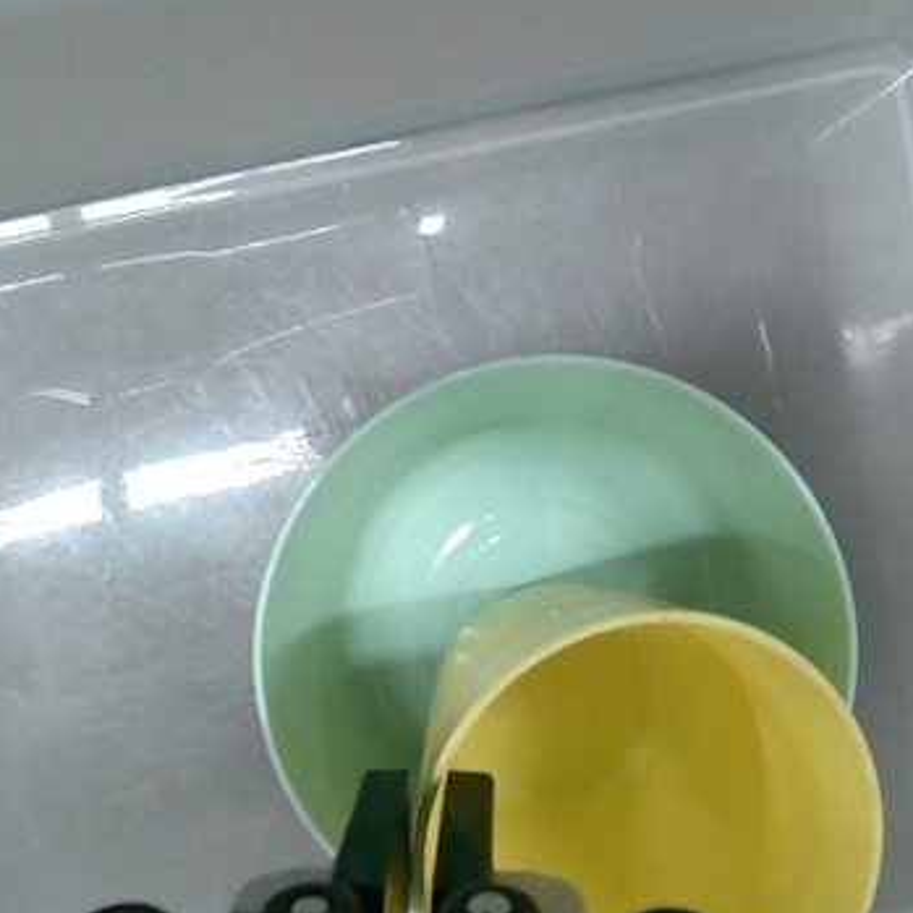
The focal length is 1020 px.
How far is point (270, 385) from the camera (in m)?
0.249
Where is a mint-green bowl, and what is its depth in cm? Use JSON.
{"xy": [516, 474], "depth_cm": 25.1}
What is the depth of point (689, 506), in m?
0.247
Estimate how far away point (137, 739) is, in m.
0.254
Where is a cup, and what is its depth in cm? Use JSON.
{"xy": [673, 757], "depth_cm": 22.1}
